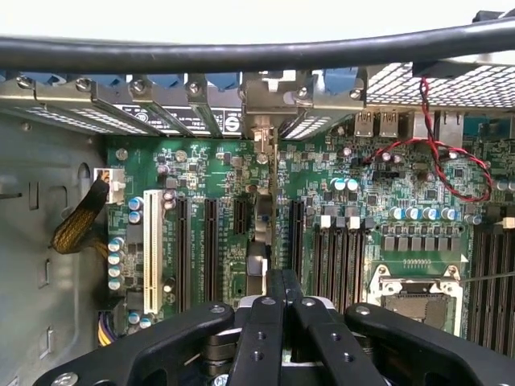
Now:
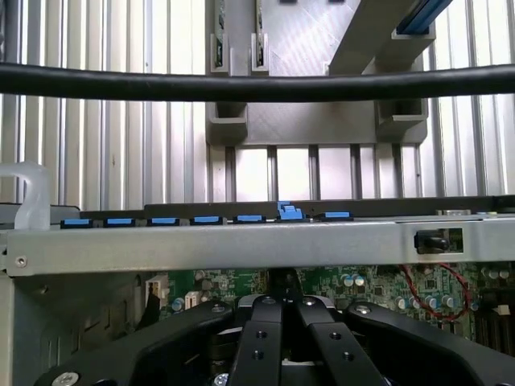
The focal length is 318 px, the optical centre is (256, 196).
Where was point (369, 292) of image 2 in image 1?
[362, 200]
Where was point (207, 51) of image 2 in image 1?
out of view
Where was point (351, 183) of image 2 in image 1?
hidden
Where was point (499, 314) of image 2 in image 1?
[503, 226]
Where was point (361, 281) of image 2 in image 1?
[354, 186]
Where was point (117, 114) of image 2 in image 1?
out of view
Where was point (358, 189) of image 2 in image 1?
hidden
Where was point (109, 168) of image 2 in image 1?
hidden
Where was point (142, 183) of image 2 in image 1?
hidden
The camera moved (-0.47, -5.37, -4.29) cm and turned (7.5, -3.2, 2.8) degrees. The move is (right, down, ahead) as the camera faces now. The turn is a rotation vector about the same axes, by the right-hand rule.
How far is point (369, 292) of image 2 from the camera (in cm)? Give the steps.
Same point in image 1: (362, 200)
Lens distortion: small
Without the rotation = (362, 200) rotated by (-7.5, 3.2, -2.8) degrees = (384, 237)
Disparity in y = 237 − 292 = -55 px
Pixels from centre = 237 − 196 = 41 px
Depth = (focal length × move down − pixels from centre × move ahead) / disparity = (318 × (-5.37) − 41 × (-4.29)) / (-55) = (-1707.66 − (-175.89)) / (-55) = -1531.77 / (-55) = 27.9 cm
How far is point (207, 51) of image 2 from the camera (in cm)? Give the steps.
Same point in image 1: out of view, so can't triangulate
Estimated depth ≈ 30.2 cm
